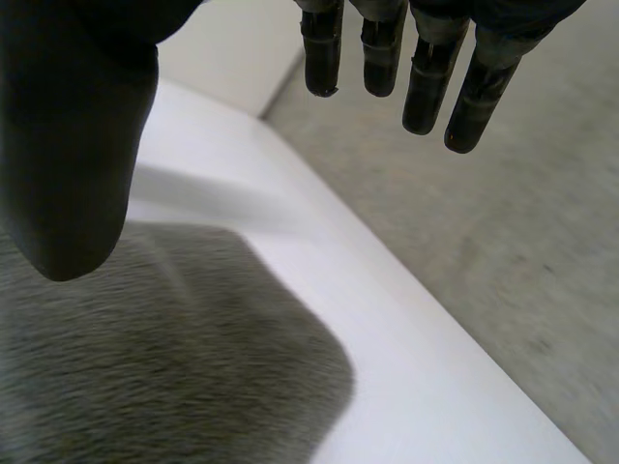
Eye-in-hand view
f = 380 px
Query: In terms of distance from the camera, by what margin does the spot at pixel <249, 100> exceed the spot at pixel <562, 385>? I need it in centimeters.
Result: 34.8 centimetres behind.
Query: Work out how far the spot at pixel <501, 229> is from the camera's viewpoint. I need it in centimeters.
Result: 63.9 centimetres or so.
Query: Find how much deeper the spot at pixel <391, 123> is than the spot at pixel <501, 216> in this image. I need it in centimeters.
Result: About 13.4 centimetres.
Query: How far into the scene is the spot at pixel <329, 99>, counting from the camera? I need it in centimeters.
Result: Its depth is about 87.2 centimetres.
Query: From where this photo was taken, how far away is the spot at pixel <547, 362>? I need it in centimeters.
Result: I'd estimate 58.7 centimetres.
